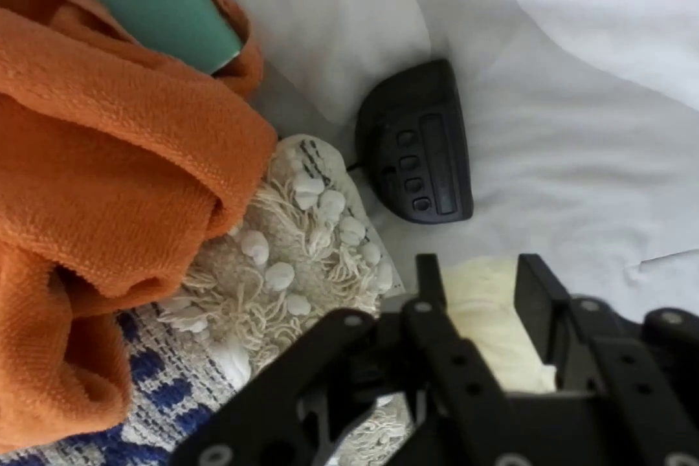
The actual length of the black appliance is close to 9.3 cm.
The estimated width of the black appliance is 6.5 cm.
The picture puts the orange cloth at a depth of 17.7 cm.
